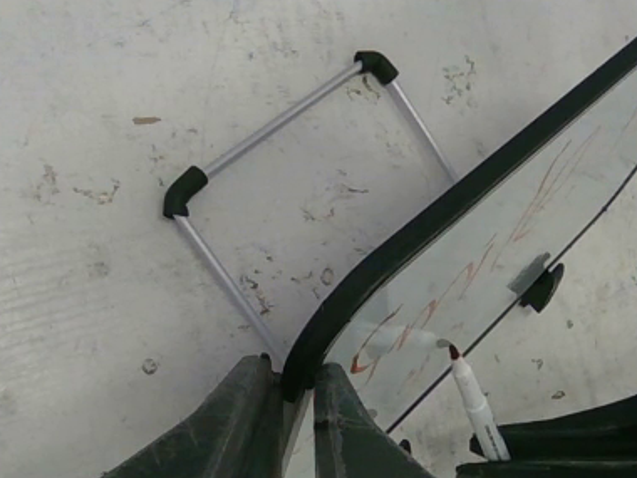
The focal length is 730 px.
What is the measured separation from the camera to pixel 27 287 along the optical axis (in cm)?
28.9

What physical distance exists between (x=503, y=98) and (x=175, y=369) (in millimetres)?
264

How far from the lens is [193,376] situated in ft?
1.034

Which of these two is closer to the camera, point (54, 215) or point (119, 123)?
point (54, 215)

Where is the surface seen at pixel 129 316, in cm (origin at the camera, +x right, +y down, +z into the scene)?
(-8.0, 3.3, 30.7)

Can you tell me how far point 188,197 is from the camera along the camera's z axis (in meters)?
0.326

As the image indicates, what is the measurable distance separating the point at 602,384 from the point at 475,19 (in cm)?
23.7

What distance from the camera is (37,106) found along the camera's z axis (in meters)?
0.307

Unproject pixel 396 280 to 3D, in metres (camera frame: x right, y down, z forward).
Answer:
(0.015, 0.008, 0.141)

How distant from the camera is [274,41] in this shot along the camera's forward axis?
14.72 inches

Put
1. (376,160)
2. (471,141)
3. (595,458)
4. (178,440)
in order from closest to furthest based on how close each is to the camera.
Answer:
1. (178,440)
2. (595,458)
3. (376,160)
4. (471,141)

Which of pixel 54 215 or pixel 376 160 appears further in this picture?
pixel 376 160

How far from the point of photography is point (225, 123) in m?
0.350

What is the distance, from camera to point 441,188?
16.11 inches

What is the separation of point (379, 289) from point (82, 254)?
0.203m

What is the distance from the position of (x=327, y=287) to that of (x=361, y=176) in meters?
0.064

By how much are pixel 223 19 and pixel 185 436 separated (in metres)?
0.298

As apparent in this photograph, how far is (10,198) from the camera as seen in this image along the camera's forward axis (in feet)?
0.963

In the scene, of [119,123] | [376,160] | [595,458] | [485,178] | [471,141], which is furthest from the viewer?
[471,141]

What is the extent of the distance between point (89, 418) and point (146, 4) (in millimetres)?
189

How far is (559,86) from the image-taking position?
477 mm

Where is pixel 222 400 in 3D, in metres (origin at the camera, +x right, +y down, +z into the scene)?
(-0.015, 0.026, 0.114)

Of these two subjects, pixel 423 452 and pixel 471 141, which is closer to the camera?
pixel 423 452
